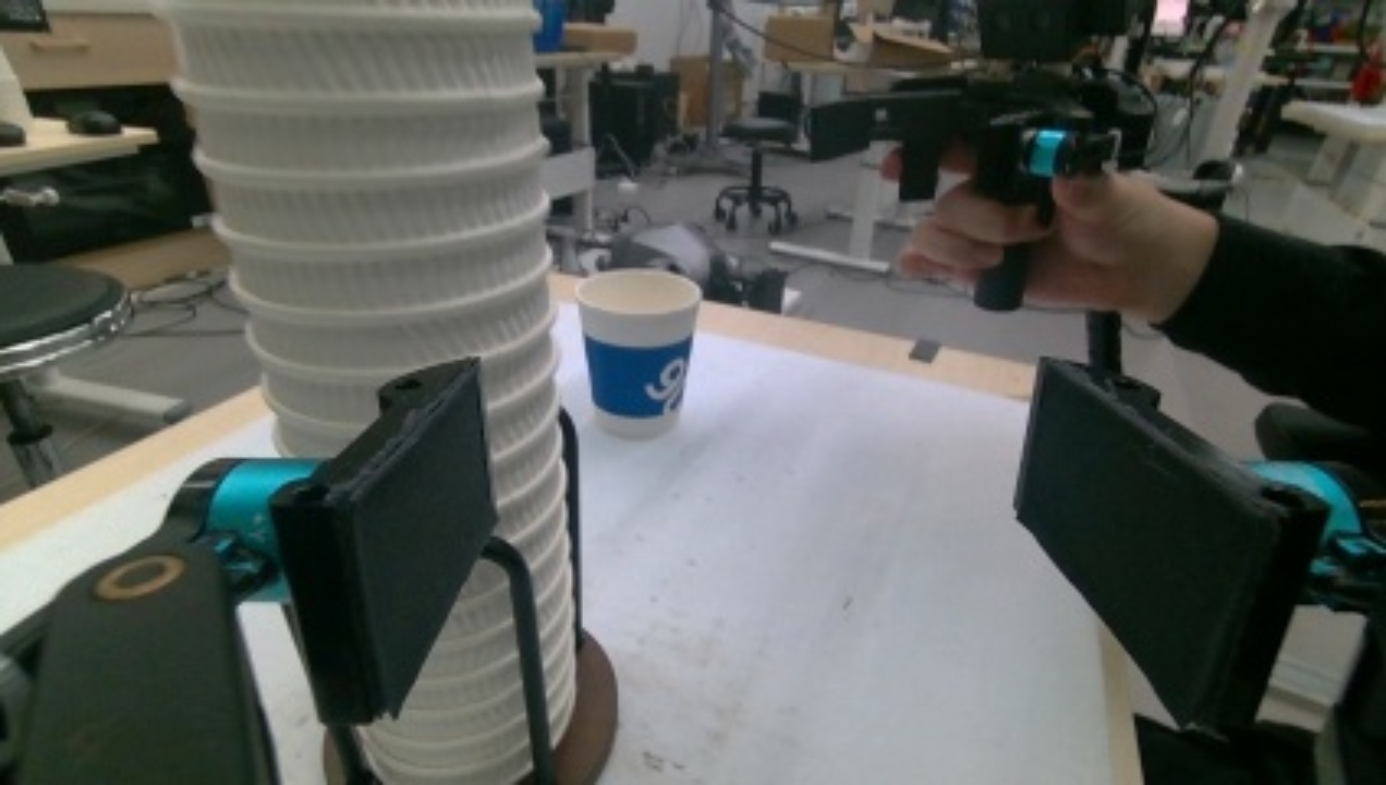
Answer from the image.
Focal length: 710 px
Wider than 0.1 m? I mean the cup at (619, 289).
no

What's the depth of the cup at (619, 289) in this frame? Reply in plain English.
0.472 m from the camera.

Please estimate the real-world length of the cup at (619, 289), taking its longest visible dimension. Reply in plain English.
About 0.110 m, I think.

